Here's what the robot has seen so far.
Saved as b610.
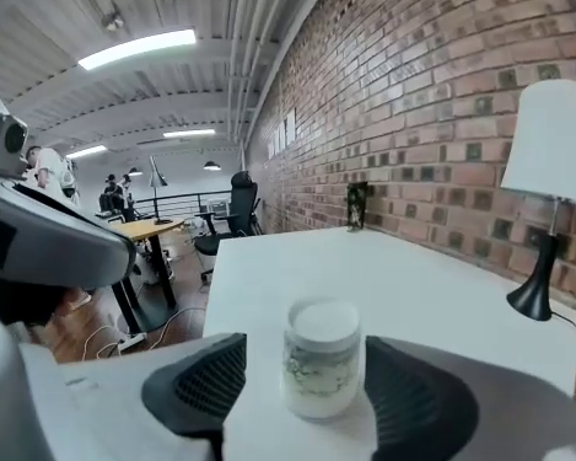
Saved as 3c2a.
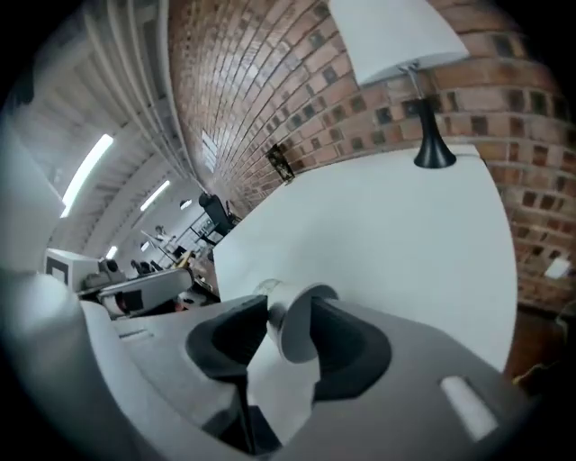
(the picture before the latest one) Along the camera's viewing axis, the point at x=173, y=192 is 4.51 meters out.
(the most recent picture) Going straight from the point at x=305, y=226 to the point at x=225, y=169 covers 1.73 meters.
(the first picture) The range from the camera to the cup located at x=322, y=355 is 0.10 meters.
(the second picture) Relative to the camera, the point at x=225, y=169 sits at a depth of 1.59 meters.
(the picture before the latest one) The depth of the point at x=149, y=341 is 1.04 meters.
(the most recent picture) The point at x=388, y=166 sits 0.29 meters from the camera.
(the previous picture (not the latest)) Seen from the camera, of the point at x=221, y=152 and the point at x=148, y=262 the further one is the point at x=221, y=152.
